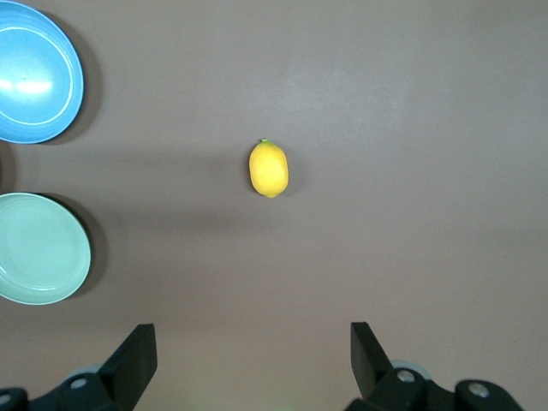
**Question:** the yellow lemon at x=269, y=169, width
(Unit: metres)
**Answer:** Maybe 0.060 metres.

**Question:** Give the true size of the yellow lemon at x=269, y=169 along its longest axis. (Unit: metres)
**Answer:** close to 0.086 metres

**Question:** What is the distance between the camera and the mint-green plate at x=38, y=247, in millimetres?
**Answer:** 565 millimetres, roughly.

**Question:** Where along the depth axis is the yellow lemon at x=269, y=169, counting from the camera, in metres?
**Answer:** It's 0.497 metres away.

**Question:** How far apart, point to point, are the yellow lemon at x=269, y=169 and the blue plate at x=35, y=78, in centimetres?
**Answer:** Around 38.6 centimetres.

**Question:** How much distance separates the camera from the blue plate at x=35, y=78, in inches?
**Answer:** Its depth is about 19.8 inches.

